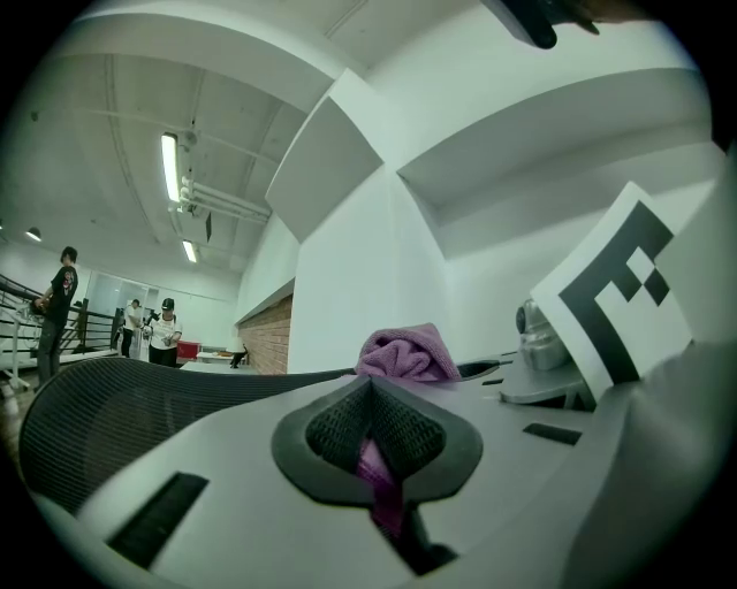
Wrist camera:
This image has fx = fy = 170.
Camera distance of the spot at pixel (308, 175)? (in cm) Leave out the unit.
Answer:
39.9
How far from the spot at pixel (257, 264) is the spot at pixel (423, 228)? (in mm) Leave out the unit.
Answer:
2191
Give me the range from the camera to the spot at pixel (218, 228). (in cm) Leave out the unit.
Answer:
256.6
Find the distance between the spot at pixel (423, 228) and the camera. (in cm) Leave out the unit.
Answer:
33.4
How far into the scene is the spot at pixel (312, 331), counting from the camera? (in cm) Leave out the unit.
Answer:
40.0
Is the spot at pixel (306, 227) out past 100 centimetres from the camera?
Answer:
no
